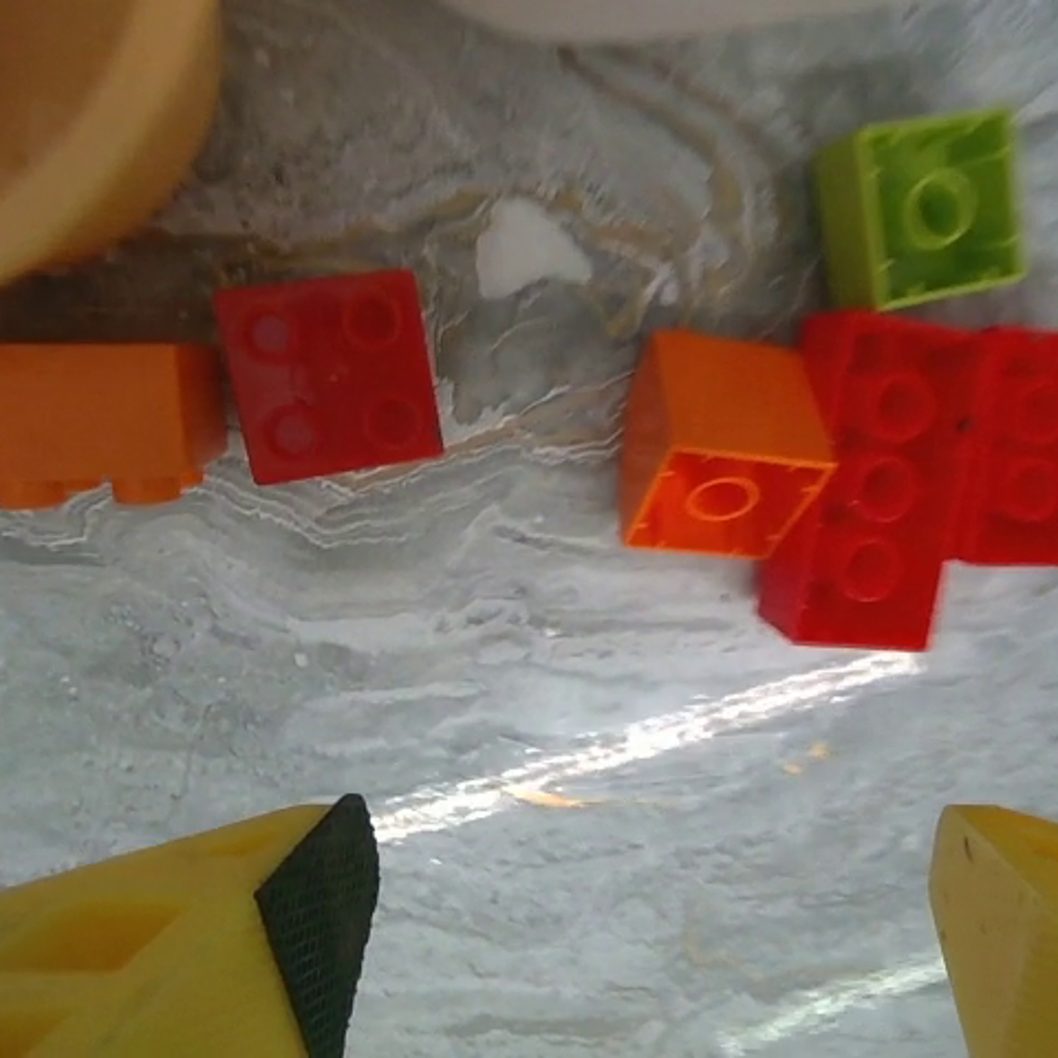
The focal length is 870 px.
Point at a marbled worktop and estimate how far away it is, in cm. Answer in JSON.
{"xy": [580, 684], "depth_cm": 18.3}
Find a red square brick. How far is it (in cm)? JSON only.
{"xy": [329, 375], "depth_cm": 14.0}
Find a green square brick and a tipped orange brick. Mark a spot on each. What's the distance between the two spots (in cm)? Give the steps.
Green square brick: at (924, 206), depth ≈ 16.3 cm
Tipped orange brick: at (721, 441), depth ≈ 14.9 cm
Difference in the image plane ≈ 6.1 cm
Depth difference = 16.3 - 14.9 = 1.4 cm
Straight-line distance = √(difference in the image plane² + depth difference²) = √(6.1² + 1.4²) = 6.3 cm
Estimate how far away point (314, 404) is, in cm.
14.0
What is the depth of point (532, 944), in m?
0.192
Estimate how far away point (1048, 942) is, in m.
0.067
